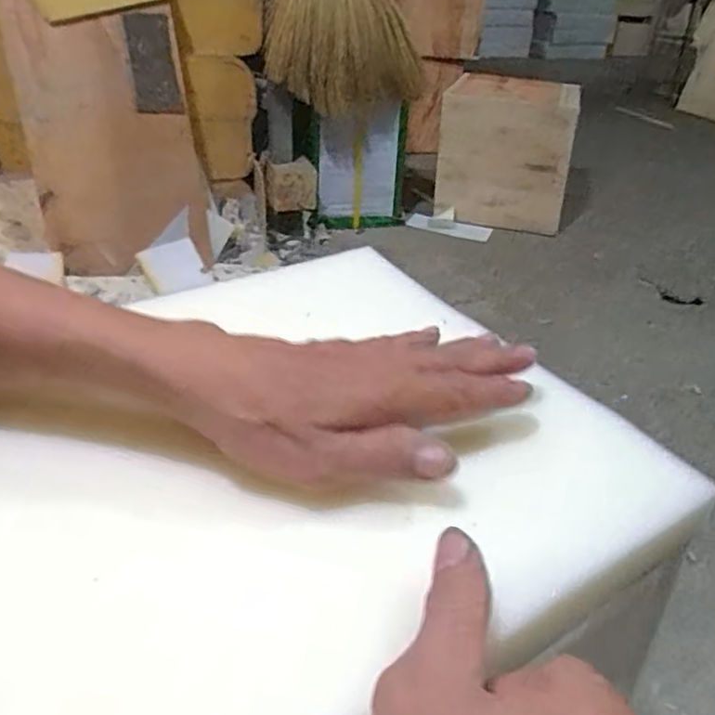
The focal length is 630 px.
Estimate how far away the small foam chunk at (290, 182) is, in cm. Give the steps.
Opposite edges: (301, 157), (301, 213)
True span ≈ 11.7 cm
Apparent span = 213 - 157 = 56 px
Distance from the camera = focal length × true span / apparent span = 630 × 11.7 / 56 = 131.6 cm
